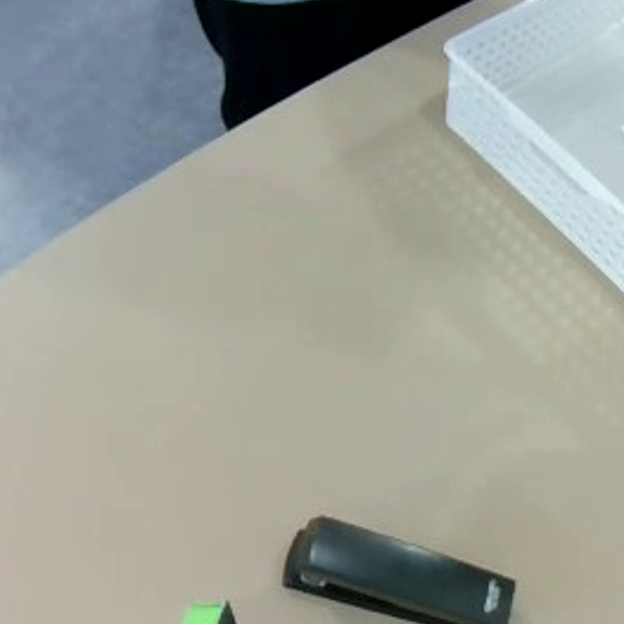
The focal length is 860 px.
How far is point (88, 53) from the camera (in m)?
1.739
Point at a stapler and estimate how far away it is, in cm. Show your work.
Position in the image: (397, 577)
Endpoints: (291, 548), (511, 608)
Apparent span = sqrt((511 - 291)^2 + (608 - 548)^2) = 228 px
Actual span ≈ 11.6 cm
Distance from the camera = focal length * actual span / apparent span = 860 * 11.6 / 228 = 43.8 cm
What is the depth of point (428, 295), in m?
0.539
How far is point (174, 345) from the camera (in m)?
0.500
